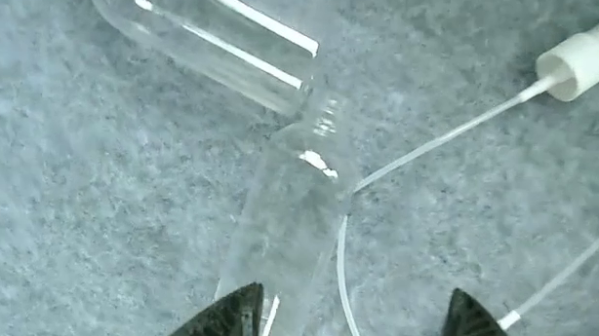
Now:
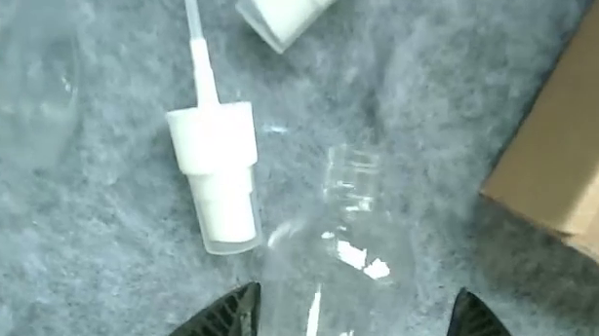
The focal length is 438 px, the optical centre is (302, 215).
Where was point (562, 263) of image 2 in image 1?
out of view
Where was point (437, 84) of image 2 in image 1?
out of view
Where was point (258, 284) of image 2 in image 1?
on the gripper
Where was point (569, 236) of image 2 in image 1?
out of view
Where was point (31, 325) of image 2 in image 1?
out of view
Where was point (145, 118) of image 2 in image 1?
out of view
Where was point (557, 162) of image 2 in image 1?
out of view
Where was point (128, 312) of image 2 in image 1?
out of view
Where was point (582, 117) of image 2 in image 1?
out of view
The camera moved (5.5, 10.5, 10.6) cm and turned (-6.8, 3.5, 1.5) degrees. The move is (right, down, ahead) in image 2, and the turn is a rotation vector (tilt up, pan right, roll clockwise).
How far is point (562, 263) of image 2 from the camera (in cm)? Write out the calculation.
Match in image 1: out of view, so can't triangulate
Depth by eye ≈ 14.7 cm
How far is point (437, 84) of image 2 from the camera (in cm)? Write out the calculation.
Match in image 1: out of view, so can't triangulate
Depth by eye ≈ 13.1 cm
